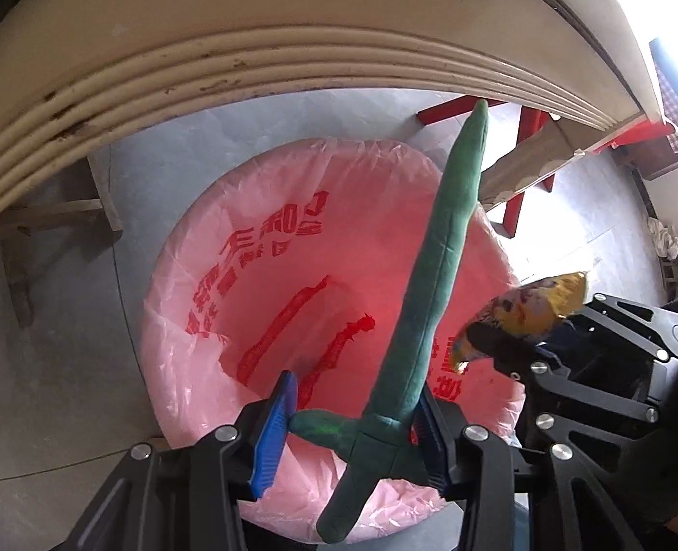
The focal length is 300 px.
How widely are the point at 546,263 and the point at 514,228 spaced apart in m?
0.158

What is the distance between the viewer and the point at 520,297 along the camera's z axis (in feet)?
0.395

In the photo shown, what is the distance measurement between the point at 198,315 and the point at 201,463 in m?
0.147

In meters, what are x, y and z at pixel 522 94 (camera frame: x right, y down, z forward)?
(0.117, -0.123, 0.141)

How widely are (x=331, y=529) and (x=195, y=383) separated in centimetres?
10.9

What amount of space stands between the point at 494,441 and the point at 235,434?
0.072m

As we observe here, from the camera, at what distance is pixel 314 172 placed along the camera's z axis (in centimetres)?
19.3

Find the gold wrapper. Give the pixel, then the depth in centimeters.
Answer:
[524,309], 11.5 centimeters

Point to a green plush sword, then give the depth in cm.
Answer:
(442, 266), 9.3 cm

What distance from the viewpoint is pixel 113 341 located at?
333 millimetres

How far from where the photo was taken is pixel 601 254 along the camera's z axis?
783 millimetres

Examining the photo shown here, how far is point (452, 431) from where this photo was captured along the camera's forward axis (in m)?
0.073

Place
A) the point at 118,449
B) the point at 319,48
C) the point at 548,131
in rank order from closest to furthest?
the point at 319,48 → the point at 118,449 → the point at 548,131

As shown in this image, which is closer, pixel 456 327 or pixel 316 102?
pixel 456 327

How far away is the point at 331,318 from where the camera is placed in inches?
16.28

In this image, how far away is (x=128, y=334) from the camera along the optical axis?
13.55 inches

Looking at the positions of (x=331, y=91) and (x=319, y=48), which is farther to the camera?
(x=331, y=91)

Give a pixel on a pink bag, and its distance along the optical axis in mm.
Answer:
(199, 266), 171 mm

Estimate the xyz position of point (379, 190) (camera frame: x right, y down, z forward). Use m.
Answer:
(0.030, -0.064, 0.214)

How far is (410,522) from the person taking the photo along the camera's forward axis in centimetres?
13.2
